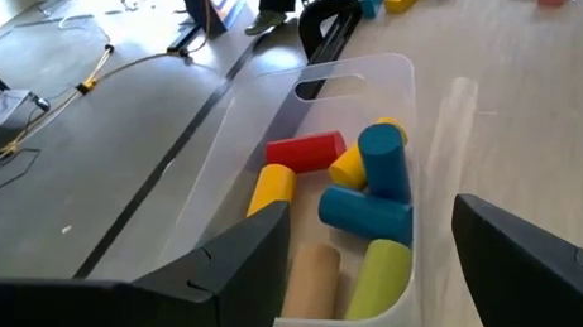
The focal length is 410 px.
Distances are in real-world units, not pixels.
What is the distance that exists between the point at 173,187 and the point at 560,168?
1.732 metres

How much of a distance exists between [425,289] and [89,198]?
205.1cm

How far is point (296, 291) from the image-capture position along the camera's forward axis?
0.246 metres

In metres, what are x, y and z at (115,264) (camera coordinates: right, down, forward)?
(-0.679, 0.391, 1.655)

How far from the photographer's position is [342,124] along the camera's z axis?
1.247 ft

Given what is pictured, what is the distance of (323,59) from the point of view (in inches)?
17.78

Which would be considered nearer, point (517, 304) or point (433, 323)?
point (517, 304)

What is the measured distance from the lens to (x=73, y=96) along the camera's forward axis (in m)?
2.871

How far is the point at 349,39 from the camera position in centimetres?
47.9

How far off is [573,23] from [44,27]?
482.1cm

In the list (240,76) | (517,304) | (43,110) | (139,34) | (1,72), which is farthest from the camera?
(1,72)

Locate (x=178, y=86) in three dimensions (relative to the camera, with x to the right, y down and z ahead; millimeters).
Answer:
(-663, -461, 2469)

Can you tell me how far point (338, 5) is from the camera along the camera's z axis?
0.495 metres

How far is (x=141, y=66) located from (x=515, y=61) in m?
2.837

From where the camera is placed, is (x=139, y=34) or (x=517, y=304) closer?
(x=517, y=304)

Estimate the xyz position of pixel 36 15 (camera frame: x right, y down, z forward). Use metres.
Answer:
(-2.688, -1.568, 4.430)

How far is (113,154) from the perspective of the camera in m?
2.210

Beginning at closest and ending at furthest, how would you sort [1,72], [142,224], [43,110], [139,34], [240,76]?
[142,224], [240,76], [43,110], [139,34], [1,72]

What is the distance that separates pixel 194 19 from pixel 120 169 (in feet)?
4.079

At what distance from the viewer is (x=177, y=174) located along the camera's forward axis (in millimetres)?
1898

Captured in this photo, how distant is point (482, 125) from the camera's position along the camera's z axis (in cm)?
32.3

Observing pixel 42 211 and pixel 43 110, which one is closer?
pixel 42 211

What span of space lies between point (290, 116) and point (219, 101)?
188.1cm
